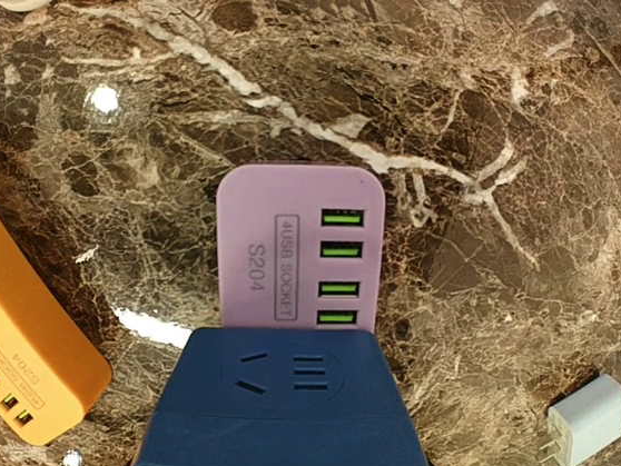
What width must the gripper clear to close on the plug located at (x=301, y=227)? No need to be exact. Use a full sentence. The width across the plug located at (x=301, y=227) works out to 5 cm.
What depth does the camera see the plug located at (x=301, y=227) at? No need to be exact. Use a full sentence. The distance from the camera to the plug located at (x=301, y=227) comes out to 11 cm.
